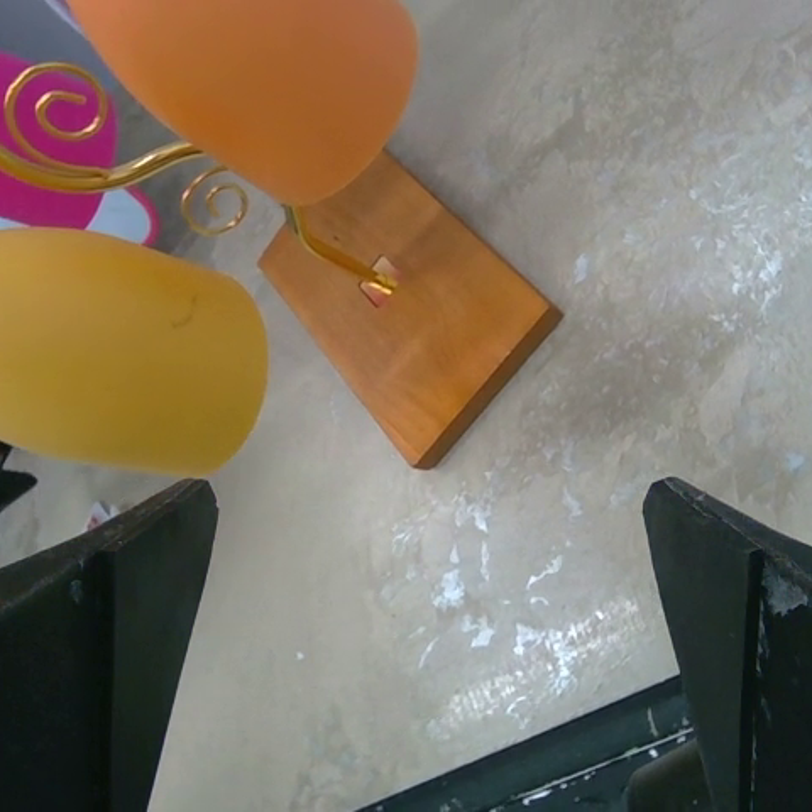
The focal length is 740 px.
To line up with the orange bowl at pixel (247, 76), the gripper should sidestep left.
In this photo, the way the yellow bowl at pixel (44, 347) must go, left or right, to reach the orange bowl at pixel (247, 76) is right.
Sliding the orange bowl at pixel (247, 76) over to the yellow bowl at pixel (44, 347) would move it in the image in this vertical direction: down.
